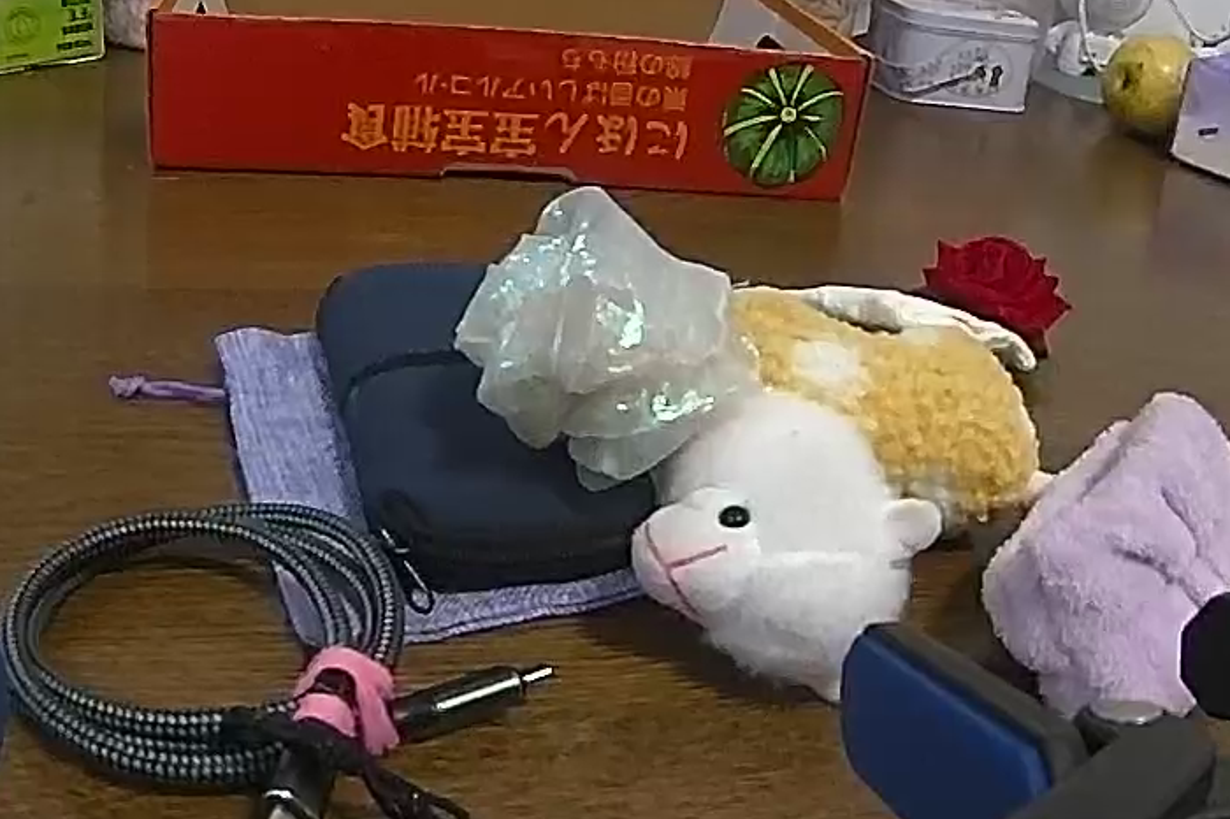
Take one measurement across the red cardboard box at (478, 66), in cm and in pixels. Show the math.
True span ≈ 31.4 cm
Edges: (150, 50), (864, 85)
Span in the image = √((864 − 150)² + (85 − 50)²) = 715 px
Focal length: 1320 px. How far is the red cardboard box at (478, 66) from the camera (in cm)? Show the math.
Distance from the camera = focal length × true span / span in the image = 1320 × 31.4 / 715 = 58.0 cm
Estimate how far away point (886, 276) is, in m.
0.51
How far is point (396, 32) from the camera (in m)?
0.54
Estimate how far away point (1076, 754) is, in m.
0.10
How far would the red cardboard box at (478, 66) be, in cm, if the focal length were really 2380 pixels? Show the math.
Distance from the camera = focal length × true span / span in the image = 2380 × 31.4 / 715 = 104.5 cm
